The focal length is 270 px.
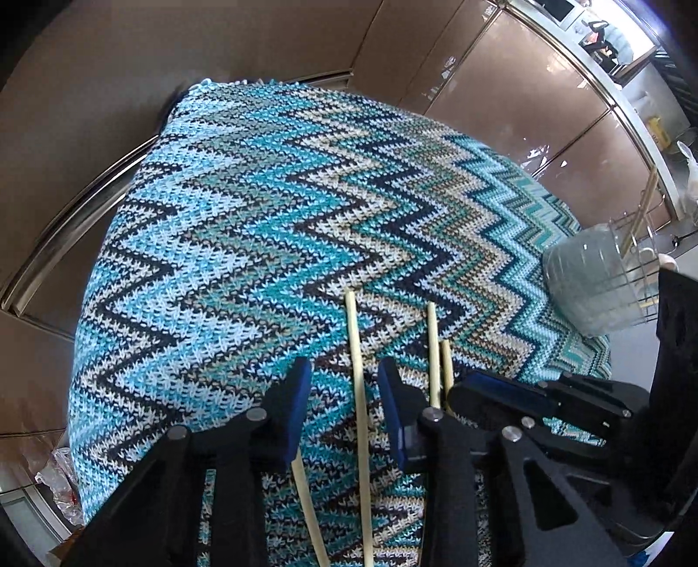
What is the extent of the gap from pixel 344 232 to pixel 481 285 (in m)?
0.11

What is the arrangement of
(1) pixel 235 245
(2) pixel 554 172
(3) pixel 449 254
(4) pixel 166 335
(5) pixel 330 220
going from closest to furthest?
(4) pixel 166 335
(1) pixel 235 245
(5) pixel 330 220
(3) pixel 449 254
(2) pixel 554 172

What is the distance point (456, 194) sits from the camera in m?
0.21

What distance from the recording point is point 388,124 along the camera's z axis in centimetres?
21.1

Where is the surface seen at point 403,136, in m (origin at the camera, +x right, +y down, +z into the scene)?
(0.053, -0.143, 0.210)

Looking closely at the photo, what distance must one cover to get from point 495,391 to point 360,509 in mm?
97

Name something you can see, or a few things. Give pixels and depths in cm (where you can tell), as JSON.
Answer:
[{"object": "clear plastic container", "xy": [585, 284]}, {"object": "blue zigzag knit cloth", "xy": [244, 227], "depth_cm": 14.2}, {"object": "wire holder", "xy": [633, 244]}]

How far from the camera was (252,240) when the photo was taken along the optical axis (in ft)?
0.46

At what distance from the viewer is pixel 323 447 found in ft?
0.39

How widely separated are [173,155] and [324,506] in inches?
9.40

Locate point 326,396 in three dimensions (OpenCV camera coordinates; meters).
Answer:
(-0.009, 0.052, 0.128)

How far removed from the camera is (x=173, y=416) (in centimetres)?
10.0

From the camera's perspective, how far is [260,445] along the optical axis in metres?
0.07

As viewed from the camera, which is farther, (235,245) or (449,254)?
(449,254)

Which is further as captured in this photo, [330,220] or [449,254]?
[449,254]

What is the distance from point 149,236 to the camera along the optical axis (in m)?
0.12

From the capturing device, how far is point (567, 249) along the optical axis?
19.0 centimetres

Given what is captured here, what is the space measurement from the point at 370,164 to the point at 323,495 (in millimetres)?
218
